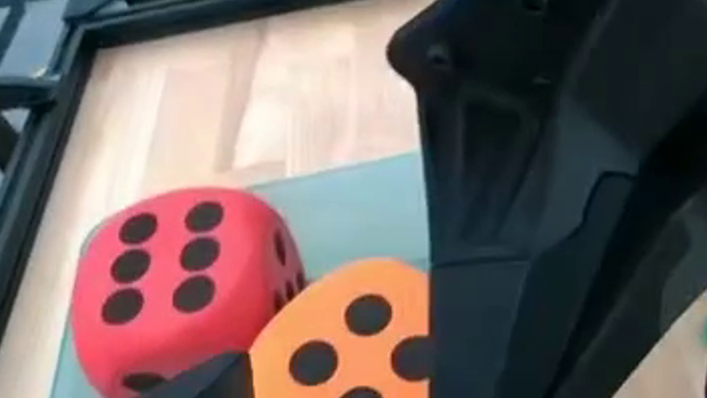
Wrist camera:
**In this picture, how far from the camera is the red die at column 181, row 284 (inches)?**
9.3 inches

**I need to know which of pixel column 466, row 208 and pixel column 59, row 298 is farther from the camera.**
pixel column 59, row 298

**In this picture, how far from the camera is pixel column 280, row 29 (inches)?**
18.3 inches

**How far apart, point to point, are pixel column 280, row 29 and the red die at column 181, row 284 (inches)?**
10.7 inches

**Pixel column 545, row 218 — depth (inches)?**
3.3 inches

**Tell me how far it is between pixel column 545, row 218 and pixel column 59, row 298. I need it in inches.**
13.0 inches

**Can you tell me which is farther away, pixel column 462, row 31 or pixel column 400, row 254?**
pixel column 400, row 254

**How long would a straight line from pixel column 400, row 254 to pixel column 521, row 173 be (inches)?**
9.1 inches

